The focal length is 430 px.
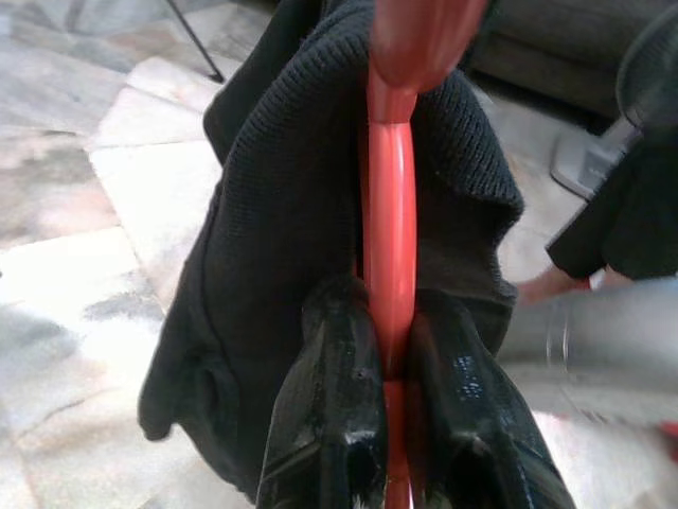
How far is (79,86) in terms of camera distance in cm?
105.0

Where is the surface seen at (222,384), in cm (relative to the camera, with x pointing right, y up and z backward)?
(-4.5, -4.8, -16.0)

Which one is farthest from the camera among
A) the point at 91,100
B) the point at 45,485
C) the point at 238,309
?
the point at 91,100

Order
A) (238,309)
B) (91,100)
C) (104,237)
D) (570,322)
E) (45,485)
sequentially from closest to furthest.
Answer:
(238,309) < (570,322) < (45,485) < (104,237) < (91,100)

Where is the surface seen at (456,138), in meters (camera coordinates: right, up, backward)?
(0.021, 0.022, -0.079)

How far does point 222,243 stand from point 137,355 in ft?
2.452

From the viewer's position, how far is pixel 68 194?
2.940ft

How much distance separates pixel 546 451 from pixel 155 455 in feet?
2.501

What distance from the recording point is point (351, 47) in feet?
0.241

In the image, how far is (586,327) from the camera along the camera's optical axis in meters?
0.339

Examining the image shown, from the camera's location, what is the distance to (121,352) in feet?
2.473

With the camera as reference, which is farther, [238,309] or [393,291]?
[238,309]

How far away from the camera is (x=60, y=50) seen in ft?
3.615

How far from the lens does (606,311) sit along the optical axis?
33.5cm

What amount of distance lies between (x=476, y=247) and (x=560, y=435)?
3.115 ft

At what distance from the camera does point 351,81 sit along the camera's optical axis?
7.6 cm

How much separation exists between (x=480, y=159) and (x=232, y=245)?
0.210 ft

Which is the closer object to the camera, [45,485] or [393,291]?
[393,291]

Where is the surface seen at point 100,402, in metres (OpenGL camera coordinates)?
(-0.403, -0.242, -0.705)

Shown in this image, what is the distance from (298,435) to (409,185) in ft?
0.143

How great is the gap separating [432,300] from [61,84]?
1.270m

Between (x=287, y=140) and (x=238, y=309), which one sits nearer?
(x=287, y=140)

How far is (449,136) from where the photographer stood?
0.079 metres
